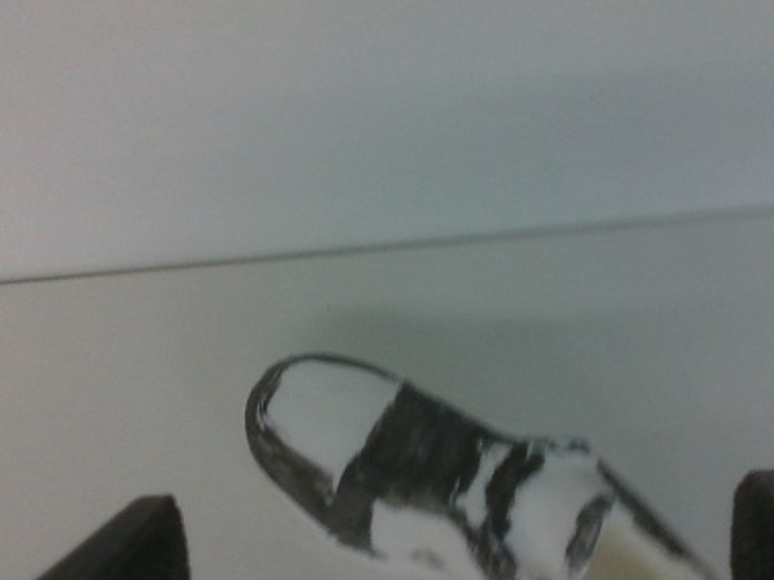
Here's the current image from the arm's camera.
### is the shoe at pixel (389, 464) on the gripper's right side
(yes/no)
no

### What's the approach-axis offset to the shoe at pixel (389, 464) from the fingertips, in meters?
0.147

